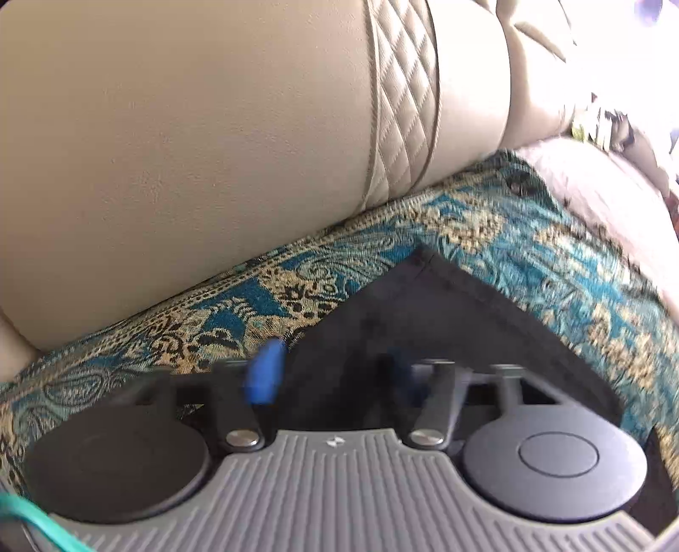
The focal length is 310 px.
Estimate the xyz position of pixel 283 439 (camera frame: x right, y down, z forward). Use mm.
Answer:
(-11, 34, 56)

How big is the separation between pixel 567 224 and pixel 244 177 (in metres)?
0.37

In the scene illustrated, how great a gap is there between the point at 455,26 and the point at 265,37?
224 millimetres

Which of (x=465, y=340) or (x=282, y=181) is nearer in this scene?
(x=465, y=340)

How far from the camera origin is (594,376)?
0.16 meters

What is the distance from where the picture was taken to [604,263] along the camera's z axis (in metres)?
0.28

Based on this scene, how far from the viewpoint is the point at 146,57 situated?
11.3 cm

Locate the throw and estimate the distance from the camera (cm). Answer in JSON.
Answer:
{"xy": [510, 237], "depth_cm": 26.9}

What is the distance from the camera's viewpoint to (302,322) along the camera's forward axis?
180 millimetres

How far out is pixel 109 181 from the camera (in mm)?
129

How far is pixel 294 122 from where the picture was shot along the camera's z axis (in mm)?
179

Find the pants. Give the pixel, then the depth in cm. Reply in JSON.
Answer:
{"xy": [424, 305], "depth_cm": 19.3}

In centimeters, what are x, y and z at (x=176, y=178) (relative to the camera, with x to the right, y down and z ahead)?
(-8.8, -4.8, 15.2)

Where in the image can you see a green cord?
(24, 519)

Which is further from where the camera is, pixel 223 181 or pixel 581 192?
pixel 581 192

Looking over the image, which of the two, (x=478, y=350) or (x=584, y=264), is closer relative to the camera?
(x=478, y=350)

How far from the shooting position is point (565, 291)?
0.727ft

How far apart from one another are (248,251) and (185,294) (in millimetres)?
54

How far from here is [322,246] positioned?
24.5 centimetres

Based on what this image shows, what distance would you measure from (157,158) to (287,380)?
134 mm
